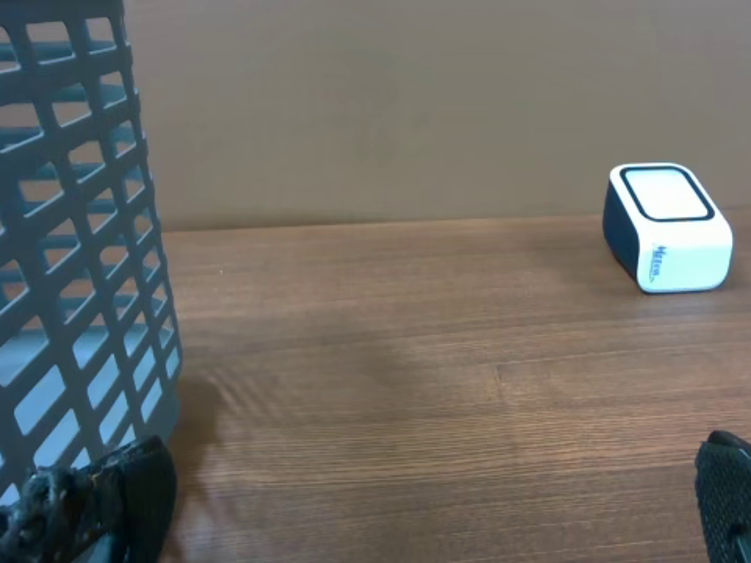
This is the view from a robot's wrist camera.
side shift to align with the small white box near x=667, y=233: 20.1 cm to the right
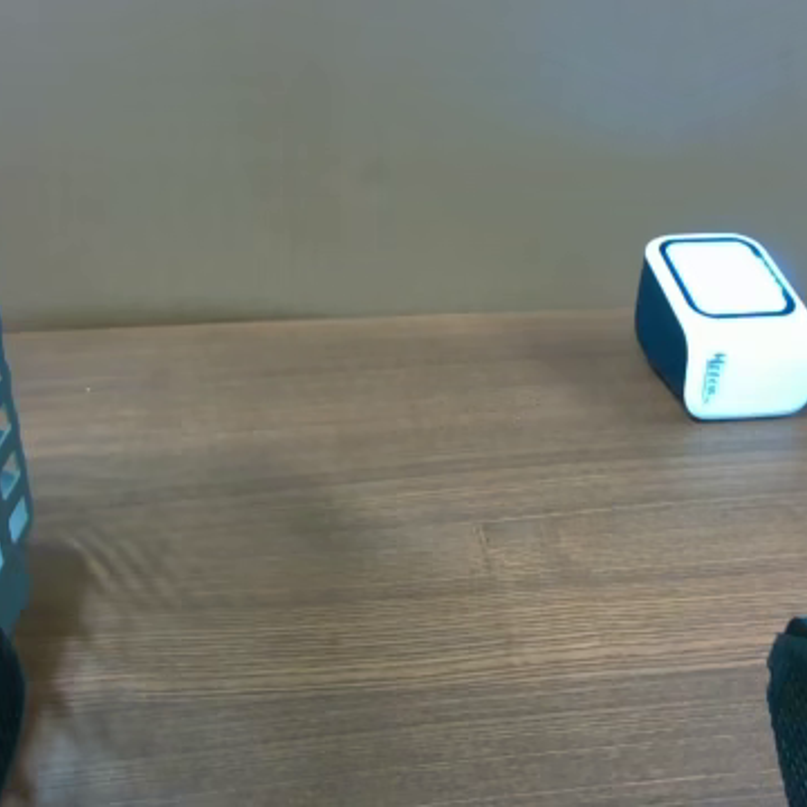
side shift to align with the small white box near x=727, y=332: 20.2 cm to the right
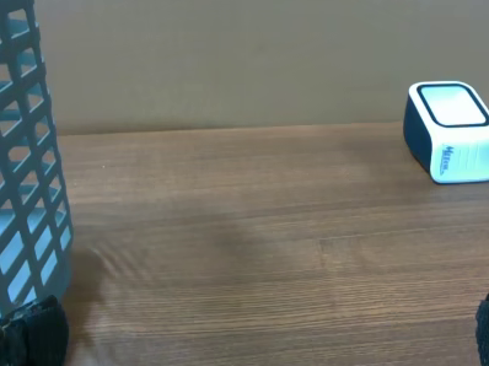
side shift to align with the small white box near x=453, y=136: 20.1 cm to the right
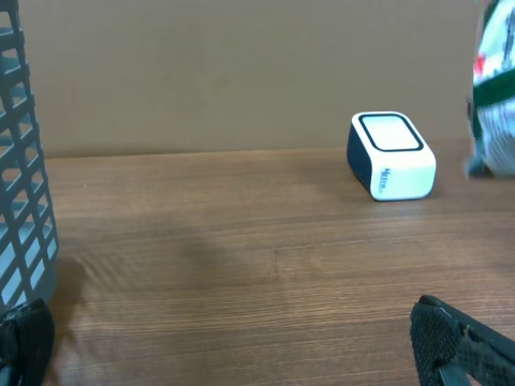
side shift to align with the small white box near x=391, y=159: 20.2 cm to the right
